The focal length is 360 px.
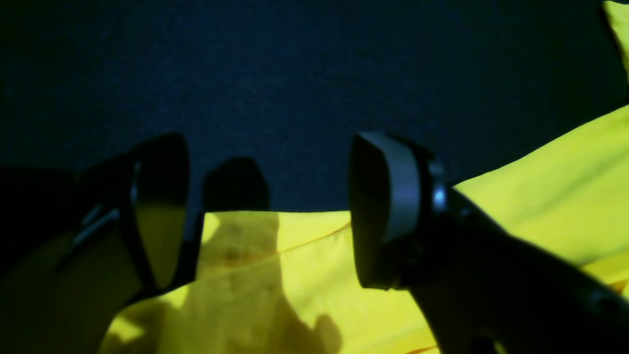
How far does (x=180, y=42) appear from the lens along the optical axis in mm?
182

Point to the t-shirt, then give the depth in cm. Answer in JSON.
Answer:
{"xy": [575, 195], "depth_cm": 24.5}

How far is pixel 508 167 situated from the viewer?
242 millimetres

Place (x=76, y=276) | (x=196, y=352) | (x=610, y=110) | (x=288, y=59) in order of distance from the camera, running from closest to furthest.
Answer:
(x=76, y=276)
(x=196, y=352)
(x=288, y=59)
(x=610, y=110)

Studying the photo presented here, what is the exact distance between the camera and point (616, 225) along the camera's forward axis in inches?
9.56

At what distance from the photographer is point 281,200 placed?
0.590 ft

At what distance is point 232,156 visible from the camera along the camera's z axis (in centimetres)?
17.6

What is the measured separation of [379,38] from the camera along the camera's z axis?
0.774 feet

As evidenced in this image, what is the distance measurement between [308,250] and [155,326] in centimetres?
7.2

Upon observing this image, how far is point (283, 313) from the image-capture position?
0.505 ft

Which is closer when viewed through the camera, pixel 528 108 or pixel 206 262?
pixel 206 262

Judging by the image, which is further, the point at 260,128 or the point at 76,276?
the point at 260,128

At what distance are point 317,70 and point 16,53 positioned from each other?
0.149 metres

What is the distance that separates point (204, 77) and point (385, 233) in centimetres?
14.1

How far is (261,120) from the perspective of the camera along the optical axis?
18.8cm

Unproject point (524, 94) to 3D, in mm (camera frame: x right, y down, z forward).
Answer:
(150, -59, 275)

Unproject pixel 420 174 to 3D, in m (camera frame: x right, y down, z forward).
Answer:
(0.022, -0.001, 0.079)

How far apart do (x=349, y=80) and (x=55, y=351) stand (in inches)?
7.61
